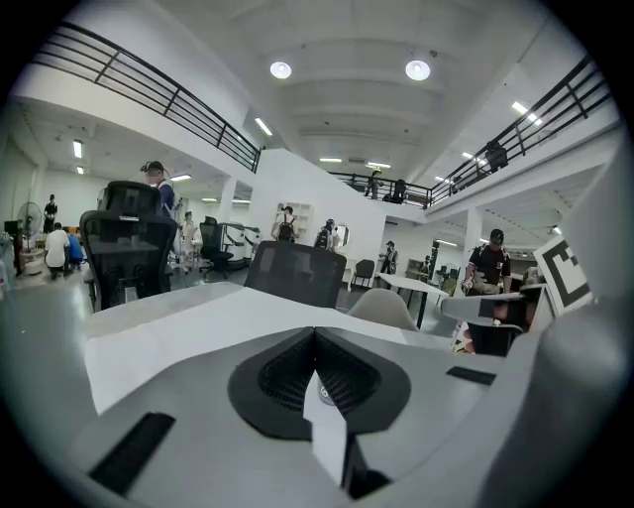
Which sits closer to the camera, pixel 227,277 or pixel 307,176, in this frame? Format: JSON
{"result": "pixel 227,277"}
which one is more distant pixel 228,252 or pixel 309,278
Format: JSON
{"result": "pixel 228,252"}
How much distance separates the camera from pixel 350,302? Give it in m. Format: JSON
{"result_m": 2.65}
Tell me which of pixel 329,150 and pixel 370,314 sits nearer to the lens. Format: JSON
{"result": "pixel 370,314"}
